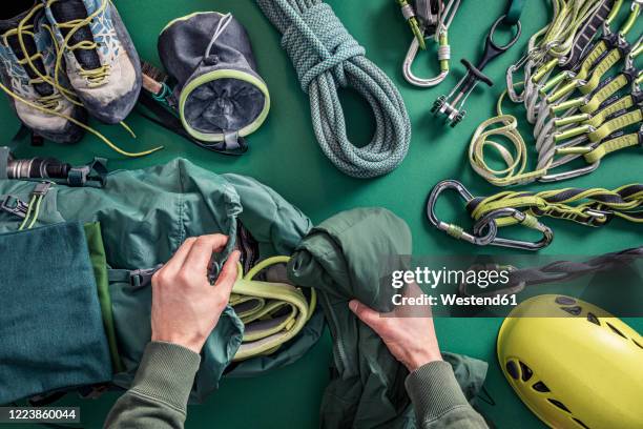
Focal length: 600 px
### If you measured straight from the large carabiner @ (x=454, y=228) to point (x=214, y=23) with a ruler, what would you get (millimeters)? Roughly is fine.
410 millimeters

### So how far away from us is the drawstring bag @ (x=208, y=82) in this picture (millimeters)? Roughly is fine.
765 millimeters

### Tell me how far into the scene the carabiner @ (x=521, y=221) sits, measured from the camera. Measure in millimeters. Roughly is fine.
793 millimeters

